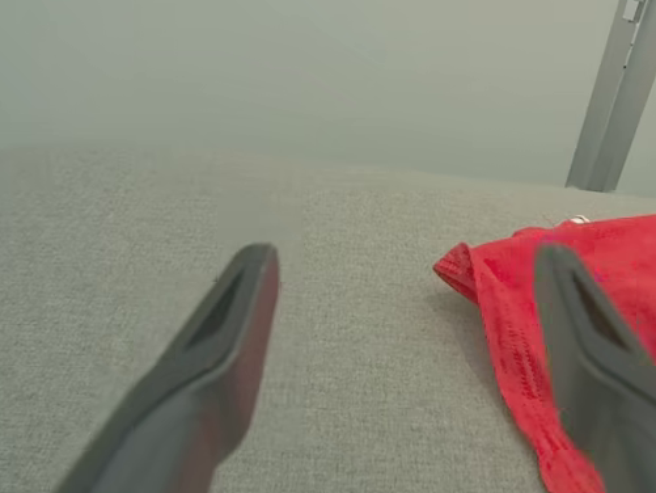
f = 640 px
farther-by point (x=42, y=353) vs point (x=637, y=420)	237 mm
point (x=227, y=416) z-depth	83 mm
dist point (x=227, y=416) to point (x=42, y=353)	256 mm
